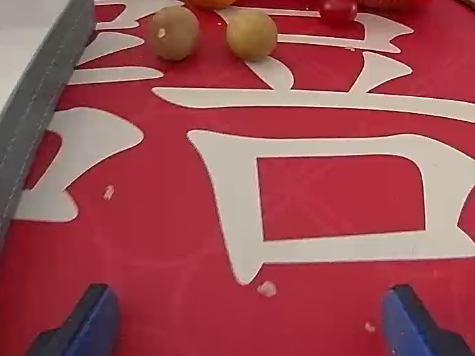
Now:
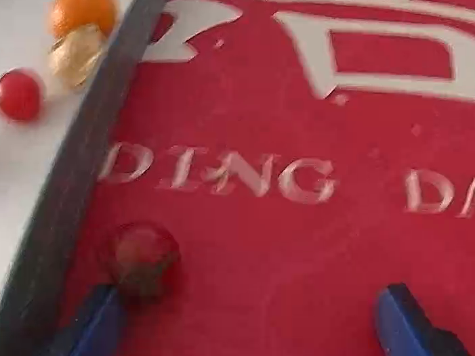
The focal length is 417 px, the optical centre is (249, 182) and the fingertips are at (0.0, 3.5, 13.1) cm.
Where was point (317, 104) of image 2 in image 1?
[239, 293]
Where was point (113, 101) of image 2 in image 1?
out of view
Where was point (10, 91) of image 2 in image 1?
out of view
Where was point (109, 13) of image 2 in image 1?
out of view
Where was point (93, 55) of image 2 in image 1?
out of view
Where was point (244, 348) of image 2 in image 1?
out of view
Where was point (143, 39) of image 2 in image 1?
[15, 184]
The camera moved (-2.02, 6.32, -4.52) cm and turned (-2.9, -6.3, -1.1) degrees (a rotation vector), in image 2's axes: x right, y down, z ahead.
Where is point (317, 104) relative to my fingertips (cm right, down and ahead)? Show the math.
Same point in image 1: (239, 293)
Lens distortion: small
Corrected for the turn = (239, 293) rotated by (2.9, 6.3, 1.1) degrees = (283, 271)
Shift in y = 271 - 104 = 167 px
Pixels from centre = 271 - 182 = 89 px
Depth = (focal length · move down - pixels from centre · move ahead) / shift = (417 · 6.32 - 89 · (-4.52)) / 167 = (2635.44 - (-402.28)) / 167 = 3037.72 / 167 = 18.2 cm
Right of the camera = (x - centre x) · depth / focal length = (317 - 249) · 18.2 / 417 = 3.0 cm
Down from the camera = (y - centre y) · depth / focal length = (104 - 182) · 18.2 / 417 = -3.4 cm
From the fingertips = (right, down, depth) - fingertips = (3.0, -3.4, 18.2) - (0.0, 3.5, 13.1) = (3.0, -6.9, 5.1) cm
Would the fingertips close on that exact spot? no
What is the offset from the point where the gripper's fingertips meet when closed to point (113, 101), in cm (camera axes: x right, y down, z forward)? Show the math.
Same point in image 1: out of view, so can't triangulate
Depth ≈ 15.5 cm
Right of the camera ≈ -5.3 cm
Down from the camera ≈ -3.2 cm
From the fingertips = (right, down, depth) - fingertips = (-5.3, -3.2, 15.5) - (0.0, 3.5, 13.1) = (-5.3, -6.7, 2.4) cm
Would the fingertips close on that exact spot? no
